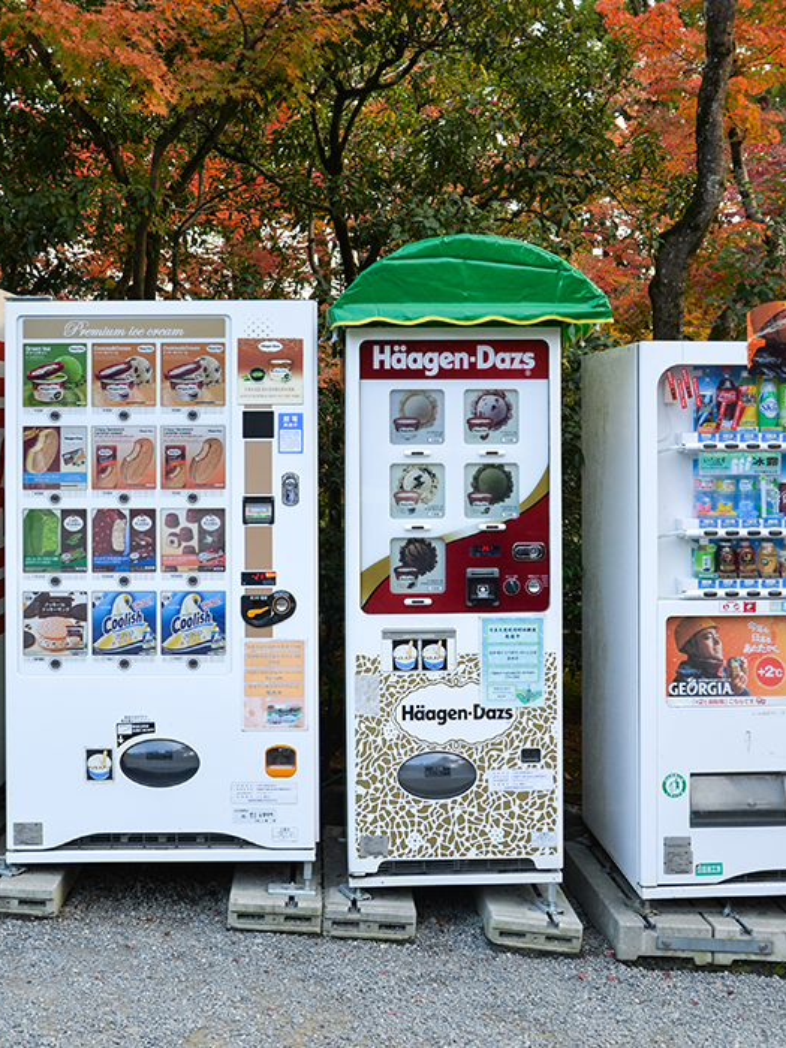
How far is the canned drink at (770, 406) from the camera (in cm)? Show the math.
Opposite edges: (768, 376), (769, 430)
Actual span ≈ 19.8 cm
Span in the image = √((769 - 768)² + (430 - 376)²) = 54 px
Focal length ≈ 1030 px
Depth = focal length · actual span / span in the image = 1030 · 19.8 / 54 = 377.7 cm
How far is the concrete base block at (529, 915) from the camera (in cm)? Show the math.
Opposite edges: (482, 924), (582, 924)
Actual span ≈ 34.9 cm
Span in the image = 582 - 482 = 100 px
Depth = focal length · actual span / span in the image = 1030 · 34.9 / 100 = 359.5 cm
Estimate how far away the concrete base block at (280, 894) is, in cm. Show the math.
Opposite edges: (228, 899), (322, 899)
Actual span ≈ 33.5 cm
Span in the image = 322 - 228 = 94 px
Depth = focal length · actual span / span in the image = 1030 · 33.5 / 94 = 367.1 cm
